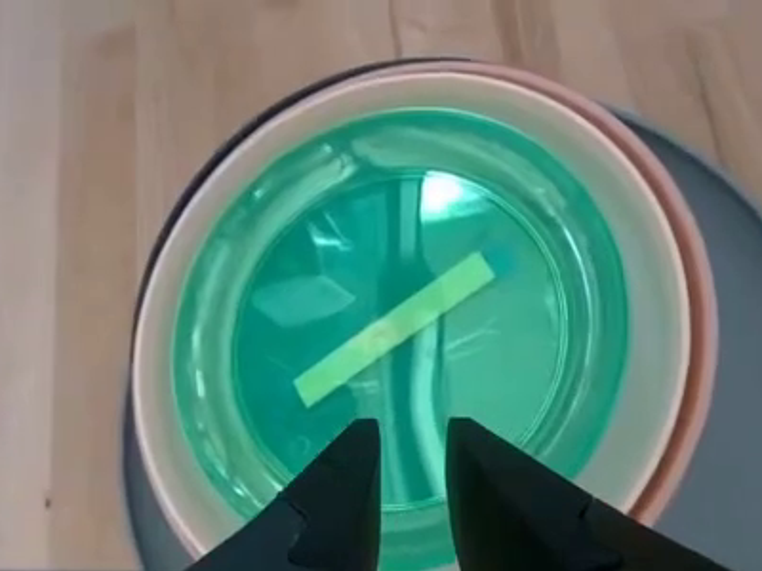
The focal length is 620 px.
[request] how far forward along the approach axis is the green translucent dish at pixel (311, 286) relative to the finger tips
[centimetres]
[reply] Approx. 12.4 cm
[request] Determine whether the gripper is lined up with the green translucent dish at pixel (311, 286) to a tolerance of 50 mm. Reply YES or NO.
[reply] YES
